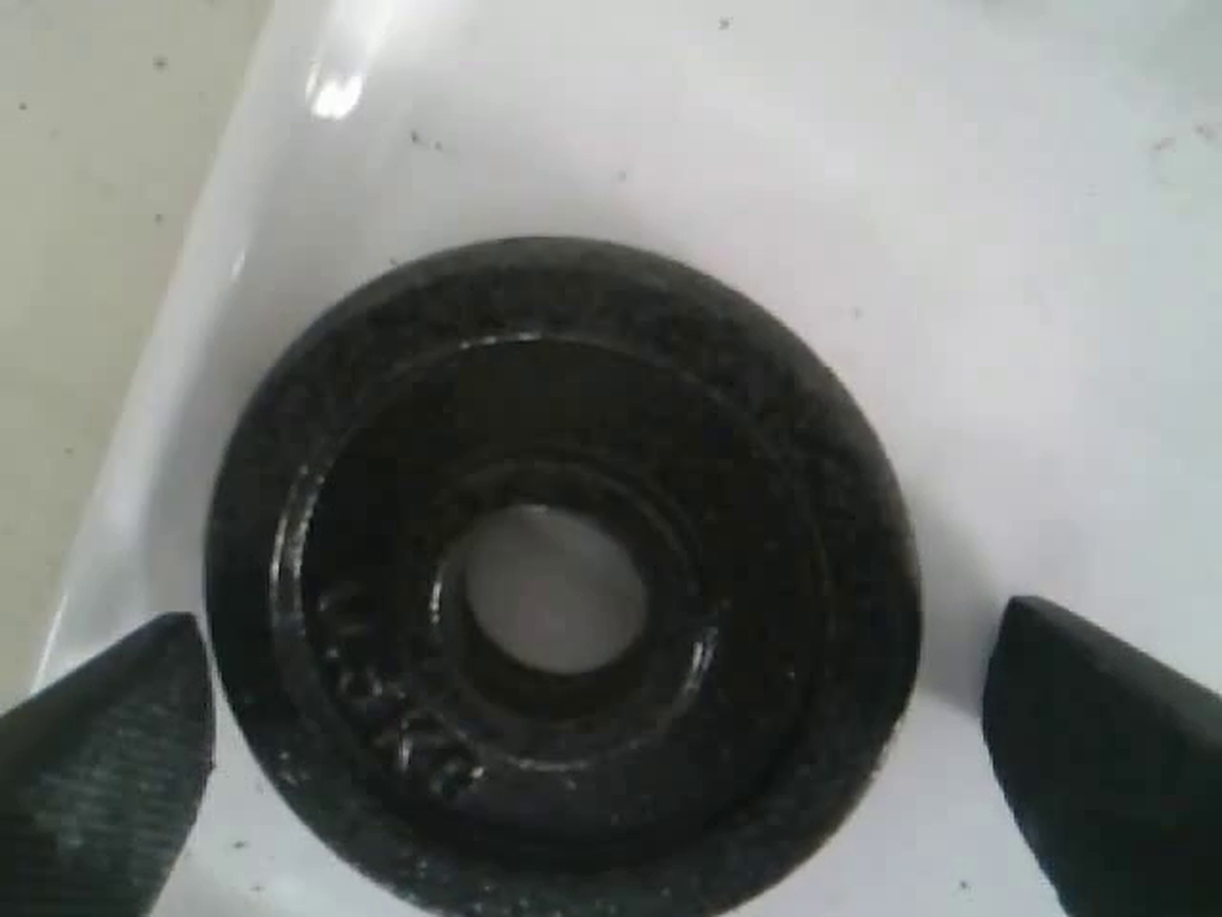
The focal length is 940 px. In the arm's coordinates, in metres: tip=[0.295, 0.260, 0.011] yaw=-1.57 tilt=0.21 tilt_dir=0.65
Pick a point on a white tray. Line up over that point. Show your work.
White tray: at (965, 190)
Spot straight below the gripper: (604, 669)
Error right in the picture ≈ 0.041 m
Error up in the picture ≈ 0.060 m
Picture right, in the arm's axes = (cos(yaw), sin(yaw)) = (cos(-1.57), sin(-1.57)) = (0.001, -1.000)
Picture up, in the arm's axes = (-sin(yaw), cos(yaw)) = (1.000, 0.001)
Move = error right × picture right + error up × picture up = 0.041 × (0.001, -1.000) + 0.060 × (1.000, 0.001) = (0.060, -0.041) m
Goal = tip + move = (0.295, 0.260) + (0.060, -0.041) = (0.355, 0.219) m
Distance to move = √(0.060² + (-0.041)²) = 0.073 m
Lined up before moving (within 0.02 m)? 0.073 ≥ 0.02, so no
